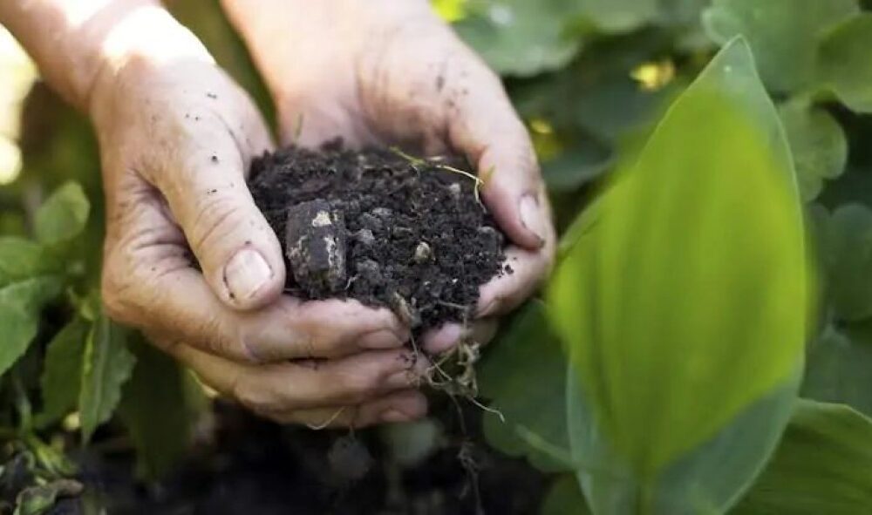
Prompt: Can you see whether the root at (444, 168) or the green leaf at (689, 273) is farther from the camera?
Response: the root

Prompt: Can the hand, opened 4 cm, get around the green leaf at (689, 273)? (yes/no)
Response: no

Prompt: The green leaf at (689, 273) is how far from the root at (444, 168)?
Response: 21.0 cm

